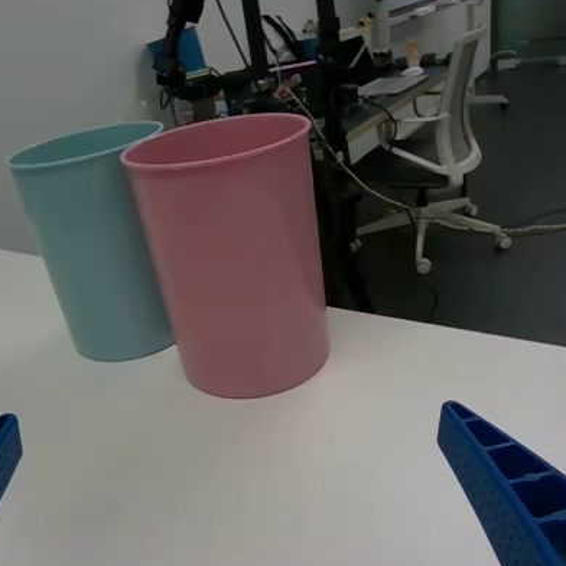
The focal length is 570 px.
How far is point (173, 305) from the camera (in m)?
0.502
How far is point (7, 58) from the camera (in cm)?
167.8
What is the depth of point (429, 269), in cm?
238.5
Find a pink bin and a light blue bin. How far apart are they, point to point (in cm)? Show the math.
Pink bin: pixel (231, 233), depth ≈ 43.8 cm
Light blue bin: pixel (84, 217), depth ≈ 53.5 cm
Difference across the image ≈ 13.9 cm
Depth difference = 53.5 - 43.8 = 9.7 cm
Total distance = sqrt(difference across the image^2 + depth difference^2) = sqrt(13.9^2 + 9.7^2) = 16.9 cm
